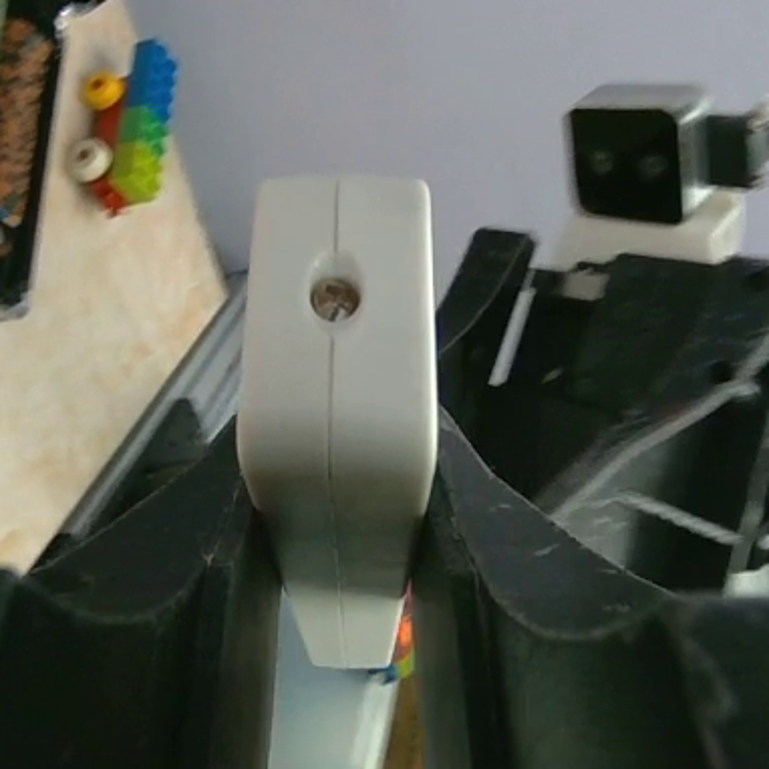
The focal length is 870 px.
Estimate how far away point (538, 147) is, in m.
0.763
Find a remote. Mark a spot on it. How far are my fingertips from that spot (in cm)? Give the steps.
Where the fingertips would meet: pixel (342, 421), depth ≈ 14.9 cm
Remote: pixel (337, 371), depth ≈ 9.4 cm
Ahead = object depth - fingertip depth = 9.4 - 14.9 = -5.5 cm
Right of the fingertips ≈ -0.1 cm
Down from the fingertips ≈ -1.2 cm
Straight-line distance = √(ahead² + right² + down²) = √((-5.5)² + (-0.1)² + (-1.2)²) = 5.6 cm
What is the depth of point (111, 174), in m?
0.613
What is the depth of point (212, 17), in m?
0.768
